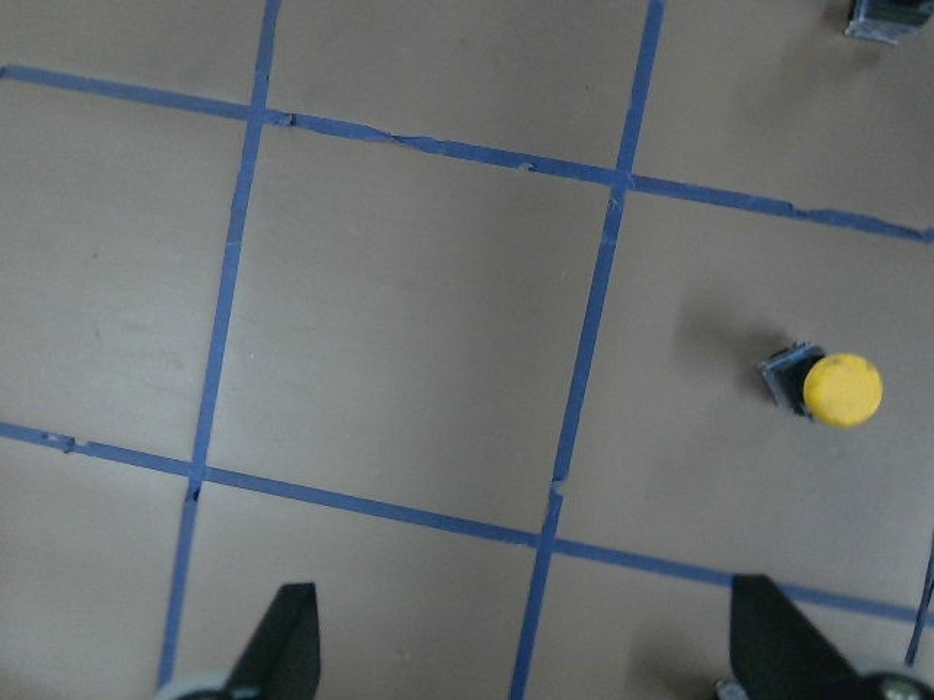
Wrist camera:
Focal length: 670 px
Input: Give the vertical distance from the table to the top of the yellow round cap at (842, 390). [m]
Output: Its top is 0.076 metres up.
